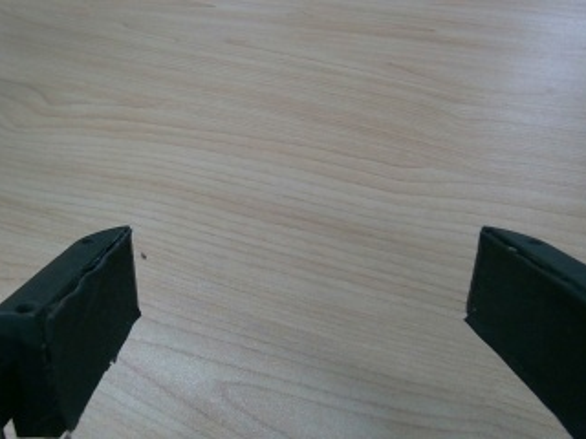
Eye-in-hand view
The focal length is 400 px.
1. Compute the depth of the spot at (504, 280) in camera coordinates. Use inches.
About 3.3 inches
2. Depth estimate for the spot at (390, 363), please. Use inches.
About 5.2 inches
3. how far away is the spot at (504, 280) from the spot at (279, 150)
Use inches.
About 5.4 inches
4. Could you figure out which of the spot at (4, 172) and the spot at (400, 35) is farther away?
The spot at (400, 35)
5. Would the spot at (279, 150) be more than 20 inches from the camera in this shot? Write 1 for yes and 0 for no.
0
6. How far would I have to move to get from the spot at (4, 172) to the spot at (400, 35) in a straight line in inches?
About 10.3 inches
